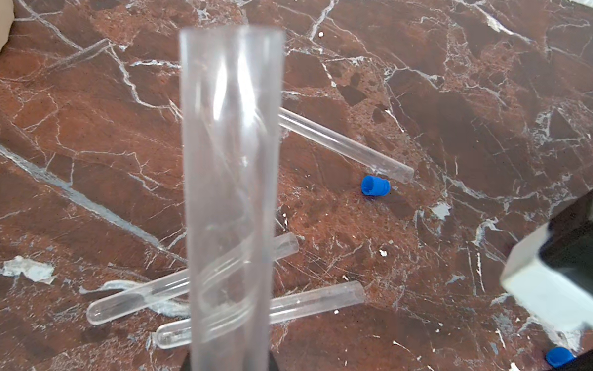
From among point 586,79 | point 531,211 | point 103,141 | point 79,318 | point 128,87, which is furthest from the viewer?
point 586,79

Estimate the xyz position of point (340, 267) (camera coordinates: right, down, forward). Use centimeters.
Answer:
(3.1, 6.0, 27.5)

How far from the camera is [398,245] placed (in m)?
0.303

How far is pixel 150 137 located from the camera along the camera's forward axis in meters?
0.250

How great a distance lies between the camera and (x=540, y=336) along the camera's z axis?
32.5 centimetres

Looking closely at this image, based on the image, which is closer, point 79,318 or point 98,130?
point 79,318

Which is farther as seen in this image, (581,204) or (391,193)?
(391,193)

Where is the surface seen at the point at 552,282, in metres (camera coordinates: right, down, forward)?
(0.097, 0.035, 0.154)

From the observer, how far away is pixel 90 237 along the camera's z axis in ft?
0.682

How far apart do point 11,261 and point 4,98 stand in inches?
4.71

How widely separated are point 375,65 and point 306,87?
0.092 metres

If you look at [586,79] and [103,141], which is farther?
[586,79]

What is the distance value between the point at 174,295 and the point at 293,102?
0.194 m

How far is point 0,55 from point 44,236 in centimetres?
15.0

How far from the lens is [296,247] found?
26.6 cm

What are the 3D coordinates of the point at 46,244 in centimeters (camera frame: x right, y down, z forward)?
(-16.7, 3.7, 19.5)

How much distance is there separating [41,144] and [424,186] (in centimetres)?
32.9

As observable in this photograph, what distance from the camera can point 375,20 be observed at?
0.408m

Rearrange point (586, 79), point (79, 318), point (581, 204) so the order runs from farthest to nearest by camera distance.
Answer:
point (586, 79), point (79, 318), point (581, 204)

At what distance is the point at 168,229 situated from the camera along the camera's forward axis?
23.1cm

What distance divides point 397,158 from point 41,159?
30.6 centimetres

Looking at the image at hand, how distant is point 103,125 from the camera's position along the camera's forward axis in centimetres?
23.8

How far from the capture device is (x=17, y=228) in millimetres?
191
